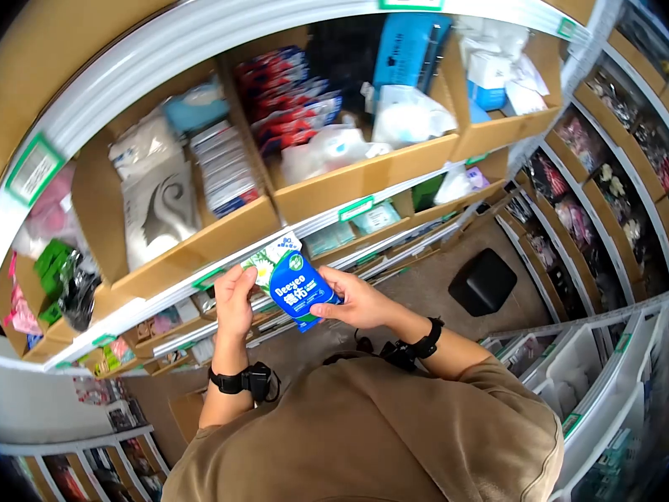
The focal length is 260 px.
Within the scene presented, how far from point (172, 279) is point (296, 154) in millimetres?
289

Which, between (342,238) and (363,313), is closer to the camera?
(363,313)

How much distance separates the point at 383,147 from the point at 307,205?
0.506ft

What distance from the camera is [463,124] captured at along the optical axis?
0.34 meters

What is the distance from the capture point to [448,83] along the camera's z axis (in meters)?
0.32

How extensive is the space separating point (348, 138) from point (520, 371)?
1340 mm

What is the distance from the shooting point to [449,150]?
0.39 metres

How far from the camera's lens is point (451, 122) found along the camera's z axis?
13.30 inches

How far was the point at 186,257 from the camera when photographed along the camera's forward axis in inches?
13.35

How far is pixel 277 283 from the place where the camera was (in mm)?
337

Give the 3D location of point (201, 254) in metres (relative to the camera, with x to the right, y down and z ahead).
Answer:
(-0.203, 0.006, 0.357)

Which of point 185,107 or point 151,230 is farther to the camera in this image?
point 185,107

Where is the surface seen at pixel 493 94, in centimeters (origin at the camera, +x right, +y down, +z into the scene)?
(37.5, -37.1, 44.0)

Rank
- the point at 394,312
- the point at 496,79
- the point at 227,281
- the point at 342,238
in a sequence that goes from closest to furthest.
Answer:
the point at 227,281 → the point at 394,312 → the point at 496,79 → the point at 342,238

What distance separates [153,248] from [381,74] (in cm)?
47.1

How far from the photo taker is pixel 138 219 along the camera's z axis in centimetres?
37.4

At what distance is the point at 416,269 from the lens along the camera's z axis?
65.24 inches

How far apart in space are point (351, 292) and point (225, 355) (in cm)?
21.4

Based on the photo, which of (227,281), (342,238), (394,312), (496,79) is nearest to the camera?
(227,281)

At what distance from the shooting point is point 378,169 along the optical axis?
35.7 cm

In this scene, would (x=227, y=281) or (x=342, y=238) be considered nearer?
(x=227, y=281)

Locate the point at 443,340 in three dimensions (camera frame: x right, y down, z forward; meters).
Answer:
(0.178, 0.148, 0.378)

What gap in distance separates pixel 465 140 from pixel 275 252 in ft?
1.18
